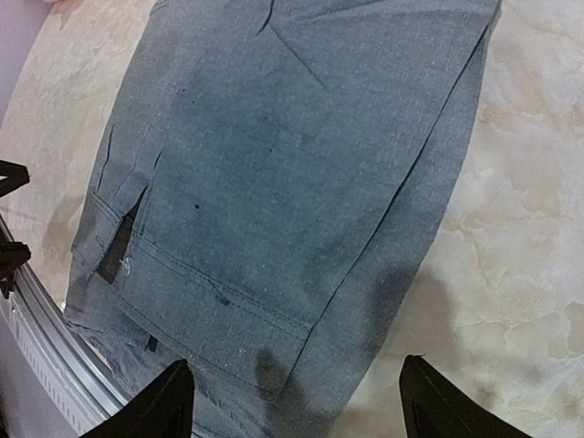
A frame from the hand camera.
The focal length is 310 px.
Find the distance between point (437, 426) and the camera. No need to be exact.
7 centimetres
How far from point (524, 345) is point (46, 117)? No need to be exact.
49 centimetres
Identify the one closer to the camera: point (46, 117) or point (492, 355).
point (492, 355)
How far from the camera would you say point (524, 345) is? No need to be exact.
11 centimetres
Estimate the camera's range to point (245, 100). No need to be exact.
16 centimetres
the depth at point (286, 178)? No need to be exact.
15 centimetres
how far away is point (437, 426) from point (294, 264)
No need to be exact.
10 centimetres
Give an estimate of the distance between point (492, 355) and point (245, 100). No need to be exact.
18 centimetres
